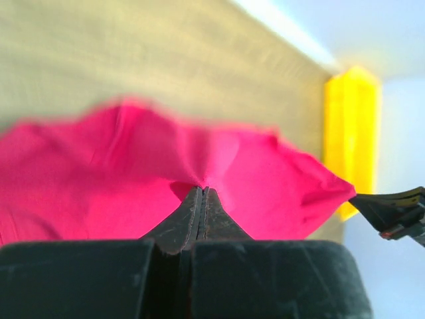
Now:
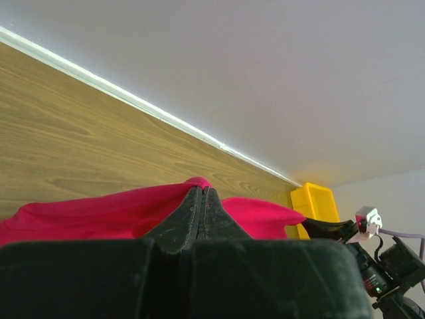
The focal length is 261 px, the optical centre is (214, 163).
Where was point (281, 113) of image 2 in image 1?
out of view
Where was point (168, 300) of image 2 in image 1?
on the gripper
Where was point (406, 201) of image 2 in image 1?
out of view
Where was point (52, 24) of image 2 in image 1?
out of view
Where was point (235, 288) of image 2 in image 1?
on the gripper
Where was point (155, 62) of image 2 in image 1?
out of view
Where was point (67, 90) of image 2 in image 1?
out of view
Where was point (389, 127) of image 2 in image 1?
out of view
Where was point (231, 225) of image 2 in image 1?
on the gripper
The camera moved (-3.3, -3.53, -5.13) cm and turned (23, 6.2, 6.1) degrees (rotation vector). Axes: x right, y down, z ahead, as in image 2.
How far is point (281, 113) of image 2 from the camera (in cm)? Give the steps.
Match in image 1: out of view, so can't triangulate
Estimated depth ≈ 48.9 cm
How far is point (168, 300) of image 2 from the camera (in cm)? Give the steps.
Match in image 1: it moves with the camera, so can't triangulate
Estimated depth ≈ 5.4 cm
